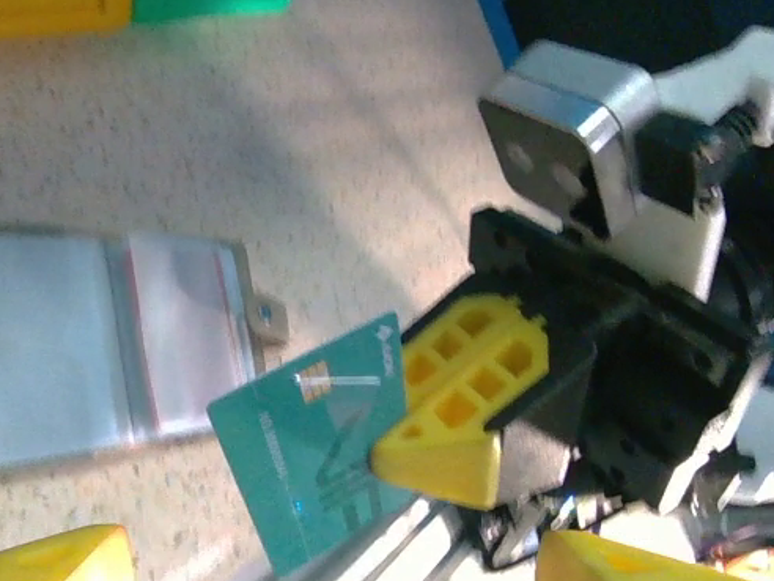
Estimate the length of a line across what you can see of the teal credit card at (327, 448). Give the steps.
Physical span ≈ 5.3 cm
Edges: (240, 493), (404, 410)
Apparent span = √((404 − 240)² + (493 − 410)²) = 184 px
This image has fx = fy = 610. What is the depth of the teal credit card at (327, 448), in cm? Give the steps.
Distance from the camera = focal length × physical span ÷ apparent span = 610 × 5.3 ÷ 184 = 17.6 cm
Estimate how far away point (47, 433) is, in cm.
24.8
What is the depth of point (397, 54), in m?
0.502
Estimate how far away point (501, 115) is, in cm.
16.3
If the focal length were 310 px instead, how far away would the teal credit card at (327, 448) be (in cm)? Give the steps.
Distance from the camera = focal length × physical span ÷ apparent span = 310 × 5.3 ÷ 184 = 8.9 cm
